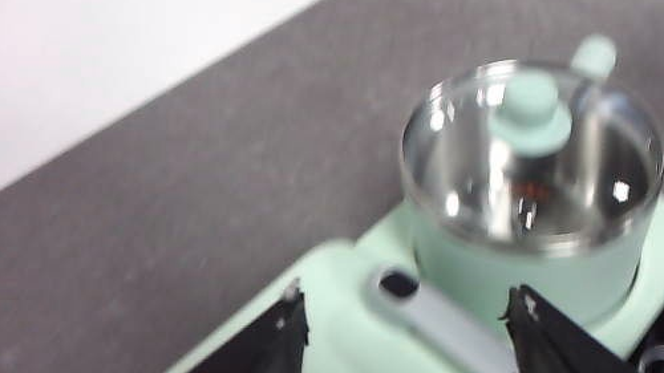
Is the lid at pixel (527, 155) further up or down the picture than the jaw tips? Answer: up
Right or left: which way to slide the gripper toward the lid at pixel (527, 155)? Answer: right
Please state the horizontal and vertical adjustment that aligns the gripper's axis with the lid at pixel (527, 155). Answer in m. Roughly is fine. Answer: 0.07 meters right and 0.05 meters down
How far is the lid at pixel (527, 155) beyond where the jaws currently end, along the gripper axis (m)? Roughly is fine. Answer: approximately 0.23 meters
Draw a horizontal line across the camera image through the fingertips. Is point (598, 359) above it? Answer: no
